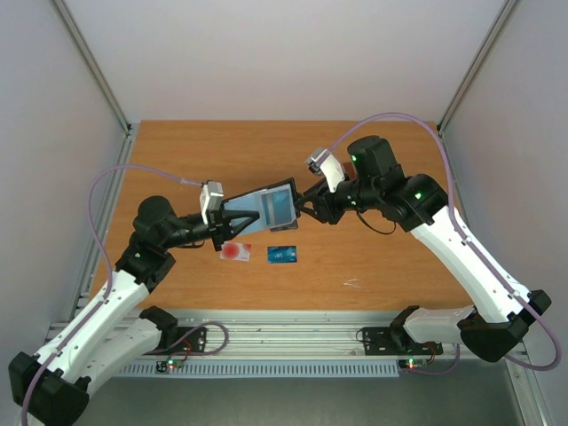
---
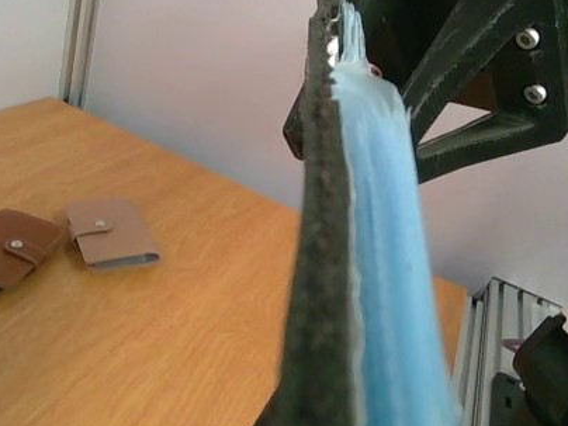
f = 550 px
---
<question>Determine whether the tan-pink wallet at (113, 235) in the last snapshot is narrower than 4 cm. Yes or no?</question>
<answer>no</answer>
